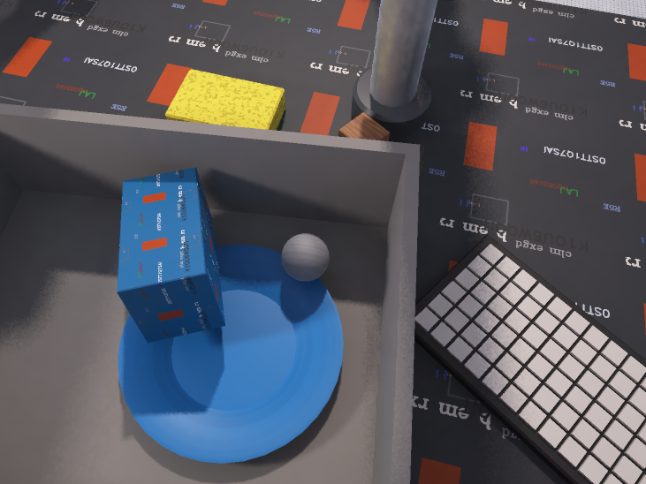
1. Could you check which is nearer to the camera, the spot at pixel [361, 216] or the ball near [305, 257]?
the ball near [305, 257]
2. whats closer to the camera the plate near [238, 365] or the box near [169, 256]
the box
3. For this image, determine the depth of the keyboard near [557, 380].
17 inches
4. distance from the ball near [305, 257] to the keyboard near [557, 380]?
9 inches
